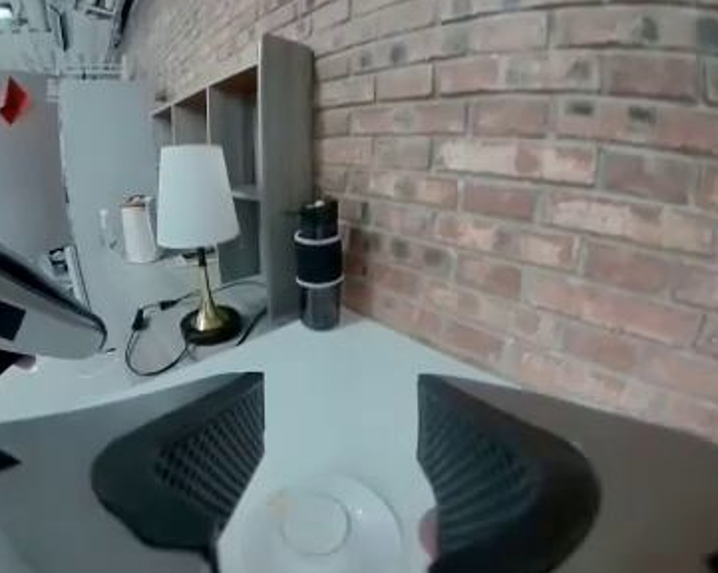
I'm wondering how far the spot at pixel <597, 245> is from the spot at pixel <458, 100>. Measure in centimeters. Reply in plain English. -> Straight line: 28.0 centimeters.
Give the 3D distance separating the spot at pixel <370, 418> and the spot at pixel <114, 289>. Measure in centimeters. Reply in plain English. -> About 78.4 centimeters apart.
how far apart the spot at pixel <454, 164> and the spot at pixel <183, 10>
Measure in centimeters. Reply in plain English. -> I'd say 148.5 centimeters.
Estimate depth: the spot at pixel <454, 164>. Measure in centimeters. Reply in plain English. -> Approximately 42.4 centimeters.
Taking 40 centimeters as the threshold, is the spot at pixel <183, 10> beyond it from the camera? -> yes
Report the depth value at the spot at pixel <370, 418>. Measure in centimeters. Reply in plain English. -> The spot at pixel <370, 418> sits about 41.5 centimeters away.
